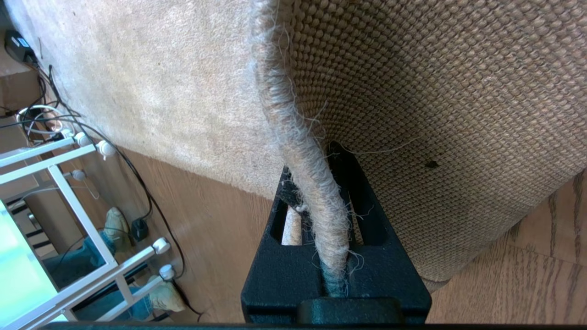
[INFO] farther of the surface at [569, 196] and the surface at [63, 130]: surface at [63, 130]
[INFO] spatial distance the surface at [197, 96] to the surface at [379, 103] (centimeters): 36.8
[INFO] the surface at [379, 103] distance to camera (centimeters): 14.7
[INFO] the surface at [112, 272] depth from viewpoint (centimeters): 85.6
[INFO] depth reading for the surface at [47, 73] (centimeters): 102.1
[INFO] viewer distance to the surface at [206, 213] (centimeters): 63.9
[INFO] measured distance the surface at [206, 213] to the surface at [569, 196] (centimeters): 58.3
[INFO] the surface at [197, 96] z distance from camera (centimeters): 45.1
